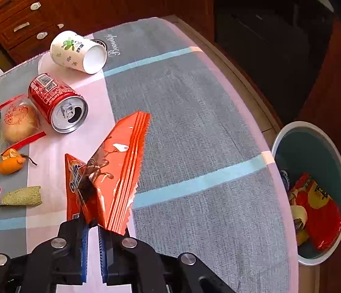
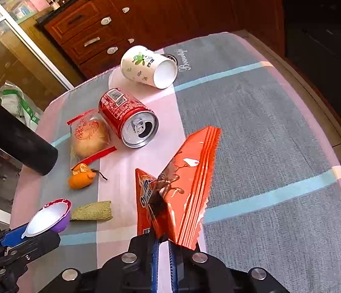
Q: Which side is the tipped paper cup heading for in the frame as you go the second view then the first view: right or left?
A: left
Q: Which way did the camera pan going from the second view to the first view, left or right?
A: right
